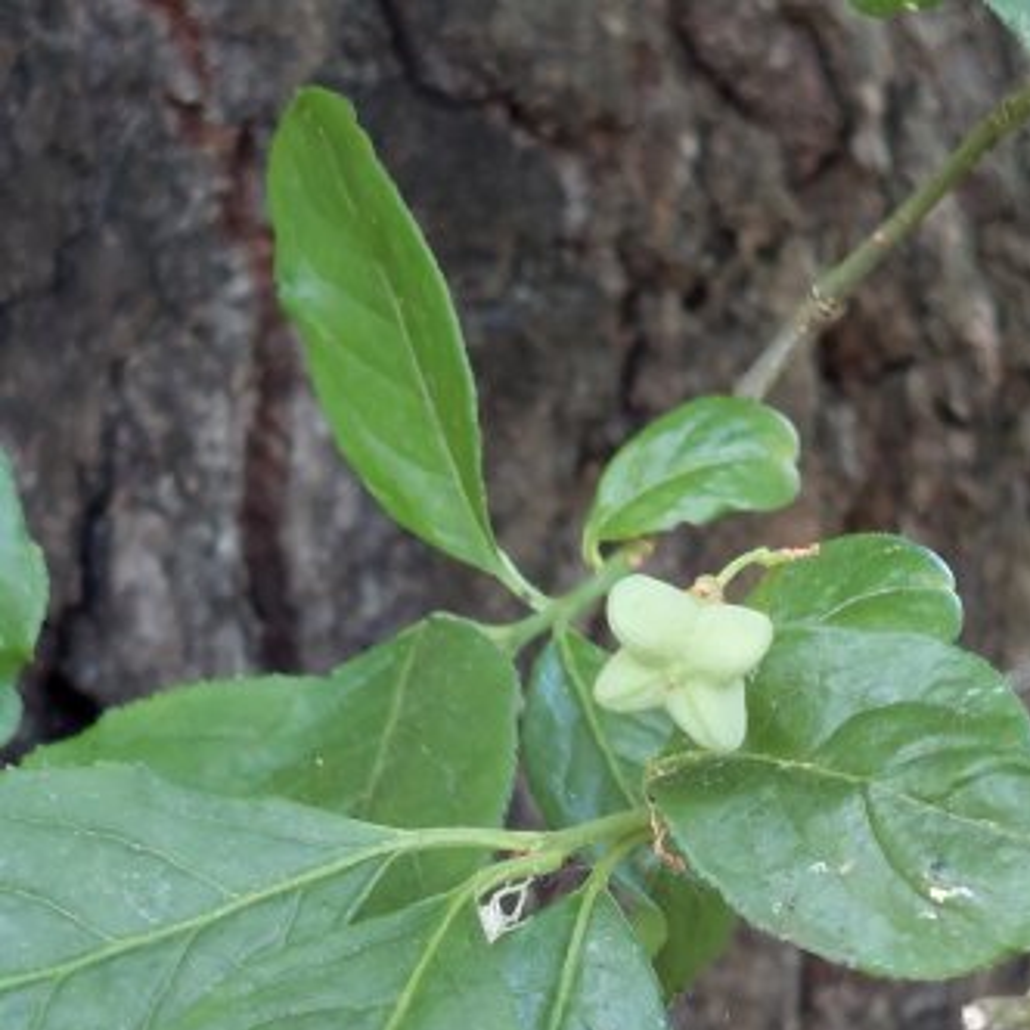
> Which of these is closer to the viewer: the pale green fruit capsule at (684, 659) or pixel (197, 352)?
Of the pale green fruit capsule at (684, 659) and pixel (197, 352), the lower depth value goes to the pale green fruit capsule at (684, 659).
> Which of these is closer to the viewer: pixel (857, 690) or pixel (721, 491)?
Of pixel (857, 690) and pixel (721, 491), the lower depth value goes to pixel (857, 690).
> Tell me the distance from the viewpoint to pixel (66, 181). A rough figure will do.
The z-distance from the camera to pixel (66, 181) is 0.32 meters.
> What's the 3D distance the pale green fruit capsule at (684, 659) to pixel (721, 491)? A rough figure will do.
As the crow flies, the pale green fruit capsule at (684, 659) to pixel (721, 491) is 0.03 meters.
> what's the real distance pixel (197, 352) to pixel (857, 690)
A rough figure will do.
The Euclidean distance from pixel (197, 352) to pixel (857, 690) measures 0.12 meters.
